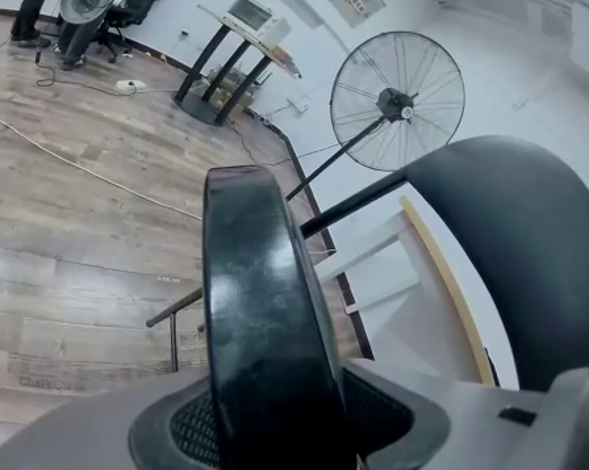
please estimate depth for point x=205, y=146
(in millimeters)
Approx. 1378 millimeters
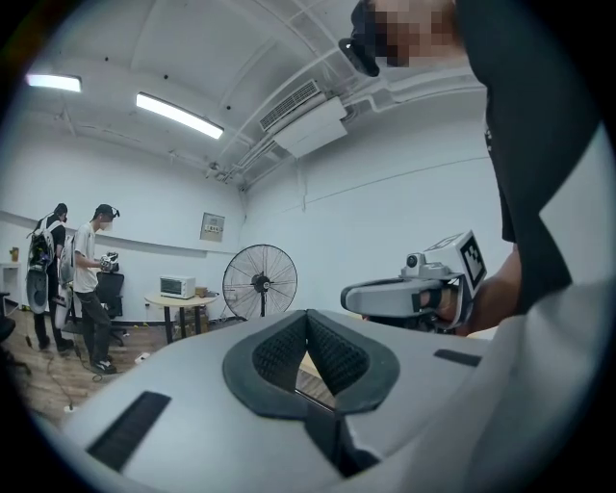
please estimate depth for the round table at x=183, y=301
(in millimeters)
Approx. 1385 millimeters
